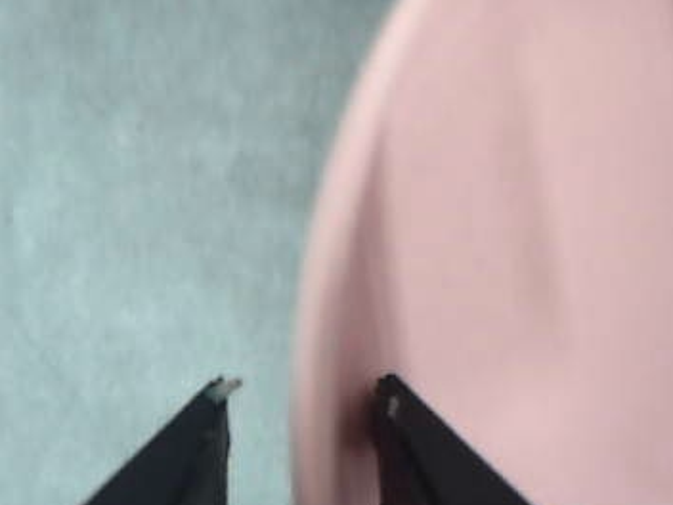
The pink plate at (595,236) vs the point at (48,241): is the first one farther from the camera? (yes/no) no
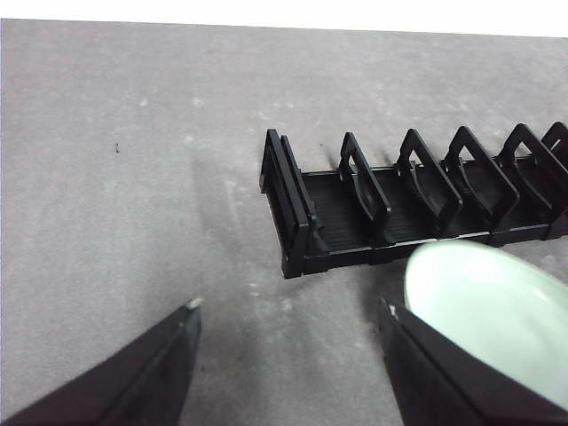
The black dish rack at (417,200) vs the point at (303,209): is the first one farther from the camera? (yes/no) yes
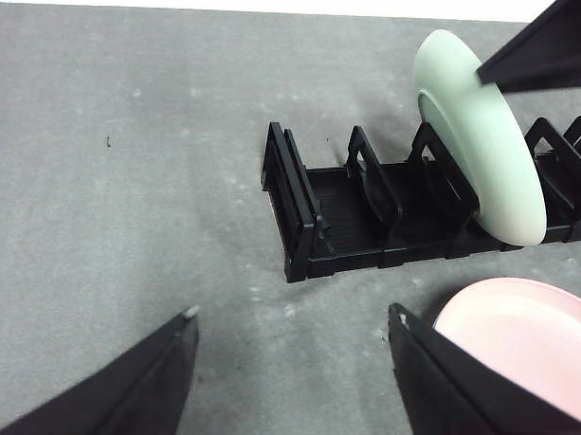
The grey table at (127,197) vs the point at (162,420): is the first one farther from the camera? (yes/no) yes
